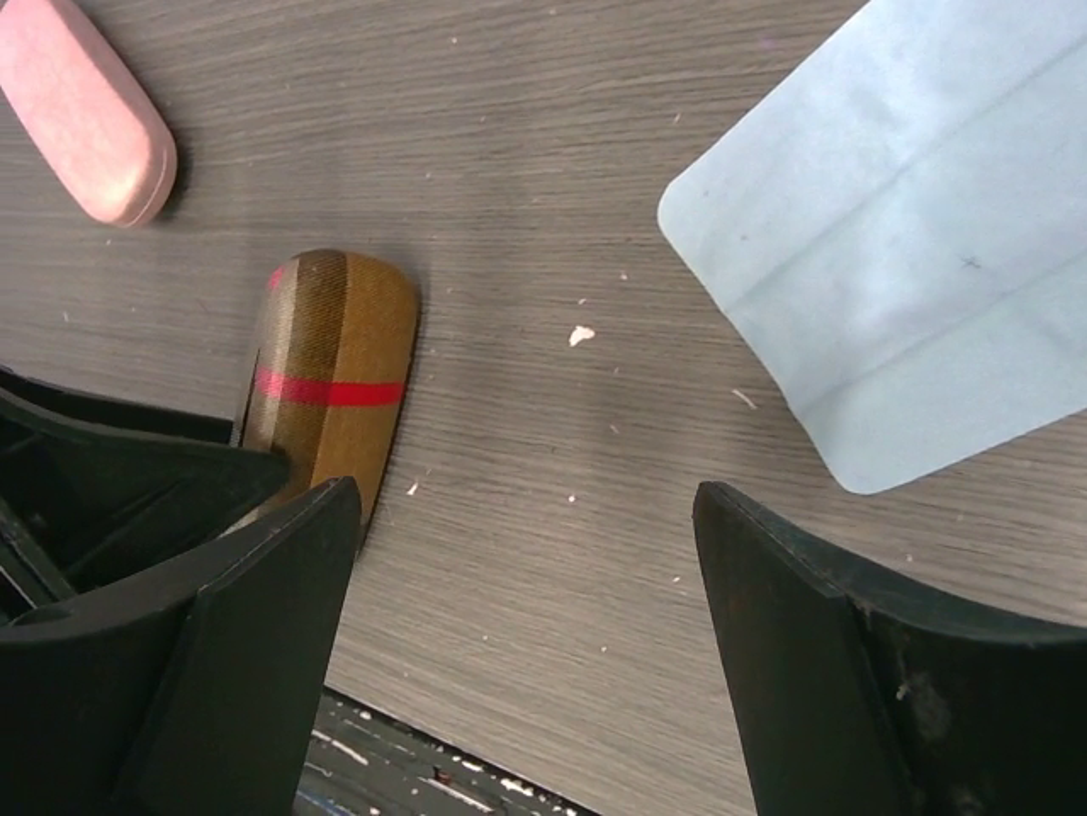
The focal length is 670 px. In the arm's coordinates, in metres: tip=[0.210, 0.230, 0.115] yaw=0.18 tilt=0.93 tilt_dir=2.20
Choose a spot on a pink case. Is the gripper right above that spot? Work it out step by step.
Pink case: at (77, 101)
Spot straight below the gripper: (674, 448)
Error right in the image ~ -0.302 m
Error up in the image ~ 0.165 m
Image right, in the arm's axes = (cos(yaw), sin(yaw)) = (cos(0.18), sin(0.18)) = (0.984, 0.179)
Image up, in the arm's axes = (-sin(yaw), cos(yaw)) = (-0.179, 0.984)
Move = error right * image right + error up * image up = -0.302 * (0.984, 0.179) + 0.165 * (-0.179, 0.984) = (-0.327, 0.108) m
New position = tip + move = (0.210, 0.230) + (-0.327, 0.108) = (-0.117, 0.338) m
Length of the move = sqrt((-0.327)**2 + 0.108**2) = 0.344 m
Lined up (within 0.02 m)? 0.344 >= 0.02, so no
